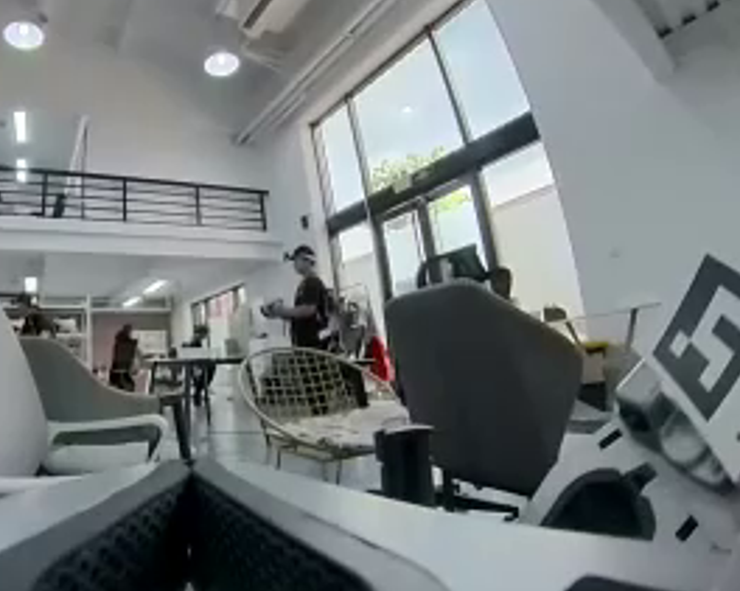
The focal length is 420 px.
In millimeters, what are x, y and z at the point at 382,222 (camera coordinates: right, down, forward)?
(185, -951, 5766)

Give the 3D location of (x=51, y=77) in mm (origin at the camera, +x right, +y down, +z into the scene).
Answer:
(-4150, -3124, 4196)

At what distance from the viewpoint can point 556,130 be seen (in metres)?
3.733

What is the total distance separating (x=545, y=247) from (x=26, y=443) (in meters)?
4.476

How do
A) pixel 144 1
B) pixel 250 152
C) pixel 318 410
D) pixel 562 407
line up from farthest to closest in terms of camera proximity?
pixel 250 152, pixel 144 1, pixel 318 410, pixel 562 407

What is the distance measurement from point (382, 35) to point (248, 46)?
1.964m

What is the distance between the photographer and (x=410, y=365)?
99.8 cm

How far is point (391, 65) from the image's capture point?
214.80 inches

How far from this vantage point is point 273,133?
21.853 ft

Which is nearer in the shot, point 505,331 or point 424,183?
point 505,331

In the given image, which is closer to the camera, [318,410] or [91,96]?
[318,410]

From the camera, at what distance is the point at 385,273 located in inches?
225.96

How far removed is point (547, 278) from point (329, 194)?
11.181 feet

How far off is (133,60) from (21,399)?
6.496 metres

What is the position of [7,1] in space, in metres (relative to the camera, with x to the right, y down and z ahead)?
(-4.319, -3.968, 3.278)

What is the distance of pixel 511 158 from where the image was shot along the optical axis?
178.15 inches

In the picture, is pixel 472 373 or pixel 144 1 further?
pixel 144 1

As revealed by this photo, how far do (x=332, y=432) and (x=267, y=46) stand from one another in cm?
605.8

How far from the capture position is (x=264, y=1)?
4.478 metres

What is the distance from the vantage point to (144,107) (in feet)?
17.359

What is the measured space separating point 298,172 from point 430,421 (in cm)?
590.4

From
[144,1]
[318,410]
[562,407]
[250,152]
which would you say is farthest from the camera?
[250,152]

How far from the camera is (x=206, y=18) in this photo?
4.869 meters
